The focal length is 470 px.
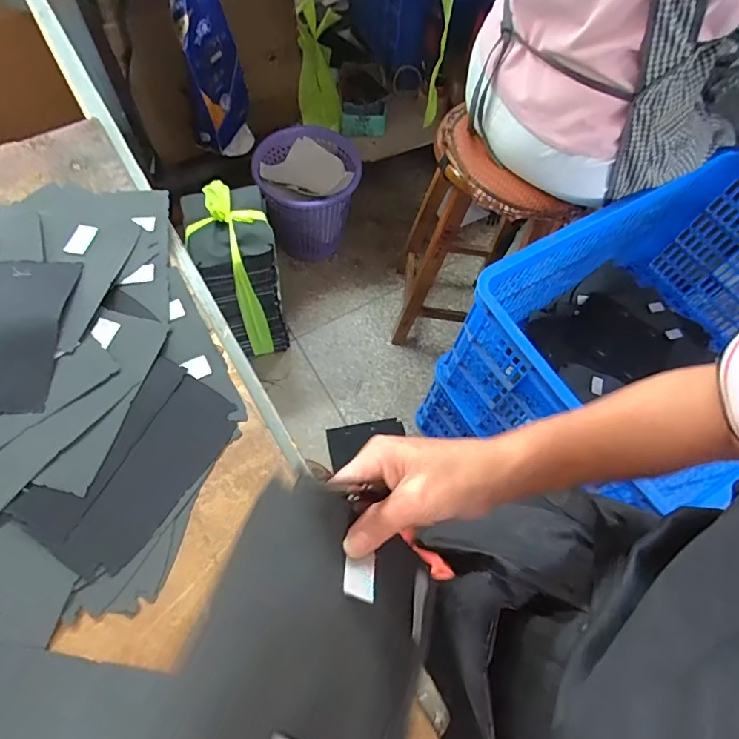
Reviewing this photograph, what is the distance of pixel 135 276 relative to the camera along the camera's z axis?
1.527ft

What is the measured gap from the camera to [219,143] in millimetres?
1309

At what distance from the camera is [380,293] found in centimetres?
146.2

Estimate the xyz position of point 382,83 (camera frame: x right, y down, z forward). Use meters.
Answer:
(0.040, -0.927, 1.510)

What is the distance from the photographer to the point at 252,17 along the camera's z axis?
4.642ft

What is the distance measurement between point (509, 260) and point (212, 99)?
983 mm

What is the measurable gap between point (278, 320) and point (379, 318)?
1.104 feet

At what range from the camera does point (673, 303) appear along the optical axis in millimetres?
1068

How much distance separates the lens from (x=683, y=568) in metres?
0.242

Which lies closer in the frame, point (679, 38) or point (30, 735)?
point (30, 735)

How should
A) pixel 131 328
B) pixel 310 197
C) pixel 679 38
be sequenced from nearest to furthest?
pixel 131 328, pixel 679 38, pixel 310 197

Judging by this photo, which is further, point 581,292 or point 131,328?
point 581,292

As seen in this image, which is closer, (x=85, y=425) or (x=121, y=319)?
(x=85, y=425)

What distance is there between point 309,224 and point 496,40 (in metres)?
0.717

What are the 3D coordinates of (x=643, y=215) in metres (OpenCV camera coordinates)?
(0.496, -0.281, 0.868)

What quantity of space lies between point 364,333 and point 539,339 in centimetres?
53.5

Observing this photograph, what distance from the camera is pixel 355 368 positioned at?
1.333 meters

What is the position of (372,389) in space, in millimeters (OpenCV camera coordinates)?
(7, 54, 1311)

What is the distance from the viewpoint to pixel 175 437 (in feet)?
1.331

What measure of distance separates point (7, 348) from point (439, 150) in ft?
2.528

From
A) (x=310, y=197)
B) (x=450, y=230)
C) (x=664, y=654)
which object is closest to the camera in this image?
(x=664, y=654)

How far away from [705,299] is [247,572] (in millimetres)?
1136

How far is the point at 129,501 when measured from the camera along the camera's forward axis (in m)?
0.378
